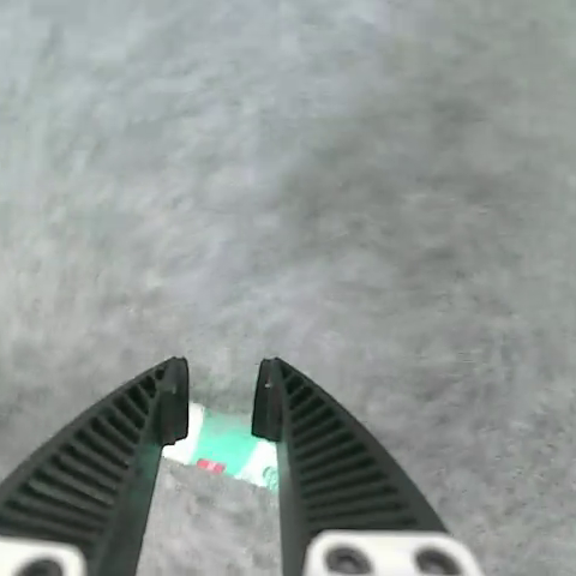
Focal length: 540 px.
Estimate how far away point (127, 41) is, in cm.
19.2
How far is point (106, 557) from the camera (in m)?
0.07
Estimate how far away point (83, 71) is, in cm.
19.3
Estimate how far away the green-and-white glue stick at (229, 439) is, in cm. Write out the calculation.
Physical size ~ 2.0 cm
Edge pixels: (219, 472), (237, 417)
Size in pixels = sqrt((237 - 219)**2 + (472 - 417)**2) = 58 px
Depth = focal length * physical size / size in pixels = 540 * 2.0 / 58 = 18.6 cm
